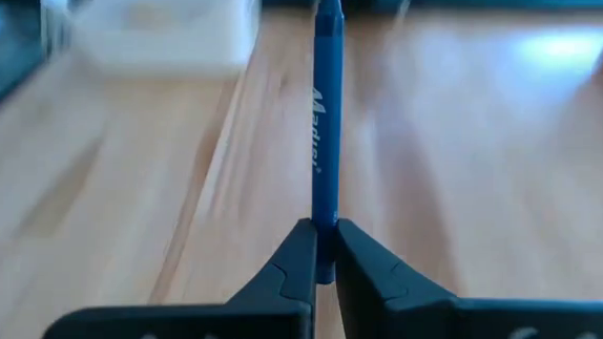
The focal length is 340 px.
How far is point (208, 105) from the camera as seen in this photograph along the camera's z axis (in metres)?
0.32

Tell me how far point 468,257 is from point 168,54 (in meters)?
0.34

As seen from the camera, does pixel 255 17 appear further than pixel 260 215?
Yes

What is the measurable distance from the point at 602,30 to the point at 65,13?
0.59 meters

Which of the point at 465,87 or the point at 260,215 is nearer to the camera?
the point at 260,215

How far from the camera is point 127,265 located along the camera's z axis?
0.21m

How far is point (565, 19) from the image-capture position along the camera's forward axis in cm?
41.8

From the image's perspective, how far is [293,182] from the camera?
0.25 metres

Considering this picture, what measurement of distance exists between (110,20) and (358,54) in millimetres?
259

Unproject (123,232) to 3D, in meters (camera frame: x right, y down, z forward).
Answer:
(-0.120, 0.043, 0.226)

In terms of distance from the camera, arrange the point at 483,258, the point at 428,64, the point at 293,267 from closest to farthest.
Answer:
the point at 293,267 < the point at 483,258 < the point at 428,64

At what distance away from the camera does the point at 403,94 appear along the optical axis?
324 millimetres

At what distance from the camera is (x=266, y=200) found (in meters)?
0.24

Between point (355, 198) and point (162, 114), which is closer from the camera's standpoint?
point (355, 198)

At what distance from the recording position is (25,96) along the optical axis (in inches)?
13.09

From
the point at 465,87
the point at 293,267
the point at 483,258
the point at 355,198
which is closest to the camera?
the point at 293,267

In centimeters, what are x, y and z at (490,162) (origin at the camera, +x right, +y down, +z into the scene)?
(14.6, -0.6, 26.5)

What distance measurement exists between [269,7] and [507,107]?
0.31 m

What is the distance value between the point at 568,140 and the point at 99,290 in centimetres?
36.2

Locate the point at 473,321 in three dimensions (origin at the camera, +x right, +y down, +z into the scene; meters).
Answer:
(0.018, 0.016, 0.035)

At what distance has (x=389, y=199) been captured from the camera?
24.2 cm

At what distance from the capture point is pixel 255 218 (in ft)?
0.77

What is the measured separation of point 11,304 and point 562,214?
1.160 ft
